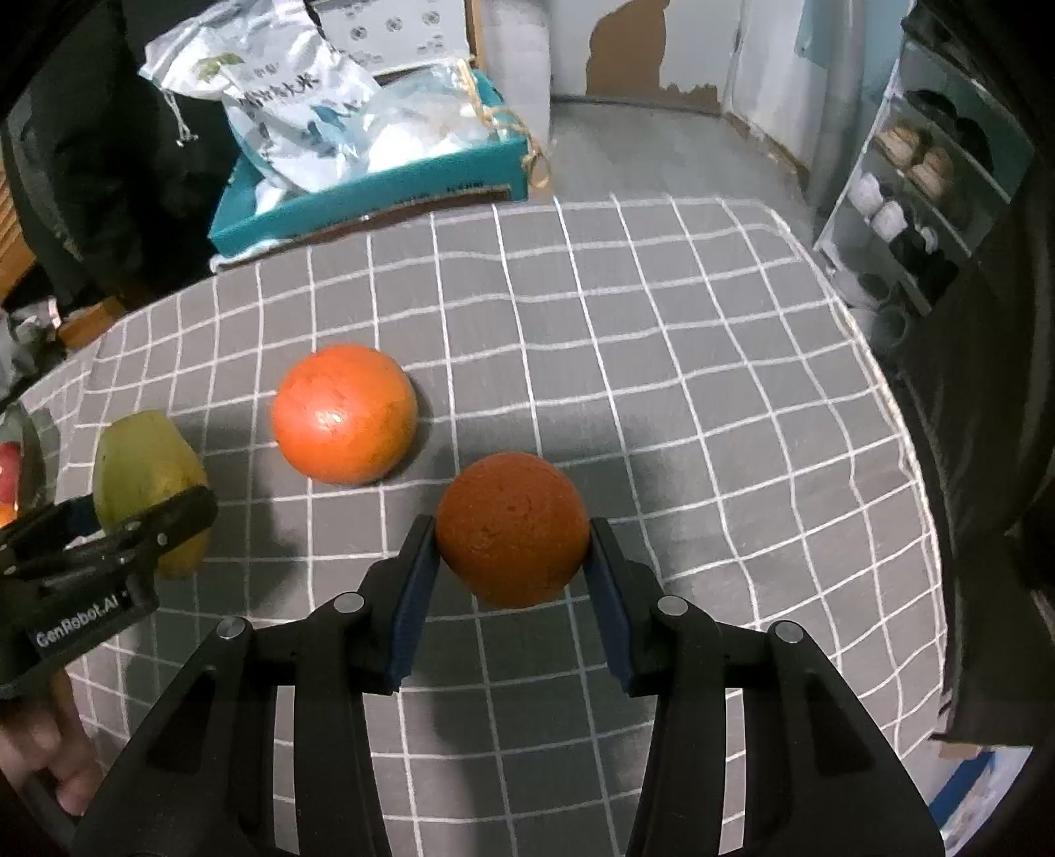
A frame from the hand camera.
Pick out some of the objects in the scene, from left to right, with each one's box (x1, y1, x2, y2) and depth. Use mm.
- teal box: [209, 71, 531, 257]; 310 mm
- clear plastic bag: [363, 61, 498, 173]; 326 mm

